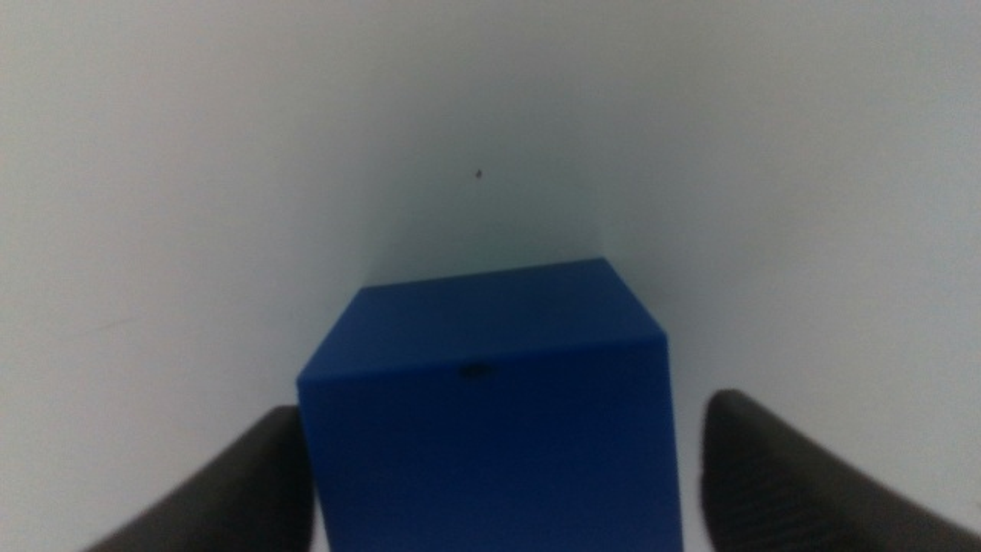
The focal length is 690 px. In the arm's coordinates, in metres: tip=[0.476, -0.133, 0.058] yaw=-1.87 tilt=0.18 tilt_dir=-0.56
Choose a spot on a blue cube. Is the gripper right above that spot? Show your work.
Blue cube: pixel (485, 382)
Where the gripper would land: (513, 457)
Error right in the image ≈ -0.005 m
Error up in the image ≈ 0.019 m
Image right, in the arm's axes = (cos(yaw), sin(yaw)) = (cos(-1.87), sin(-1.87)) = (-0.295, -0.956)
Image up, in the arm's axes = (-sin(yaw), cos(yaw)) = (0.956, -0.295)
Move = error right × image right + error up × image up = -0.005 × (-0.295, -0.956) + 0.019 × (0.956, -0.295) = (0.020, -0.001) m
Target = tip + move = (0.476, -0.133) + (0.020, -0.001) = (0.496, -0.134) m
Length of the move = √(0.020² + (-0.001)²) = 0.02002 m
Lined up (within 0.02 m)? 0.02002 ≥ 0.02, so no
